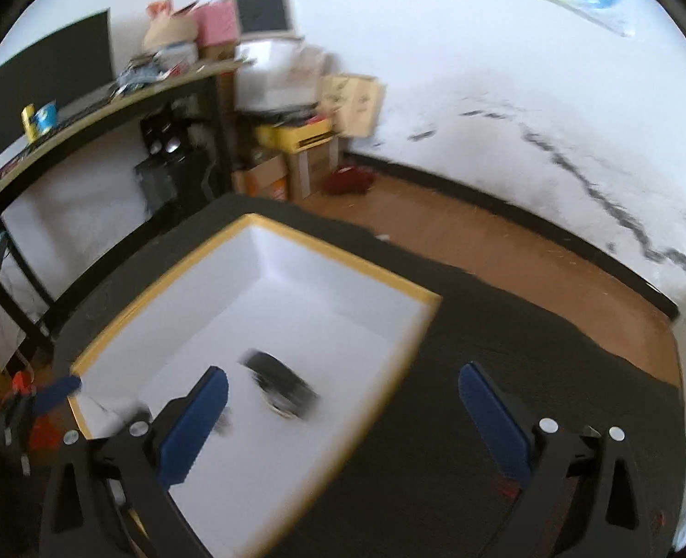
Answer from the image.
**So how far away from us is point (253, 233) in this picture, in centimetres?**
It's roughly 34.6 cm from the lens.

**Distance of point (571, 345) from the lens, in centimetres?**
Somewhere near 30.9 cm.

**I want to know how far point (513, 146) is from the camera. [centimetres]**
Point (513, 146) sits about 106.3 cm away.

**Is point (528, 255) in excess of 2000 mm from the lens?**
no

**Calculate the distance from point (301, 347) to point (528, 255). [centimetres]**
approx 125.1 cm

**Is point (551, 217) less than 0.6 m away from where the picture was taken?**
no

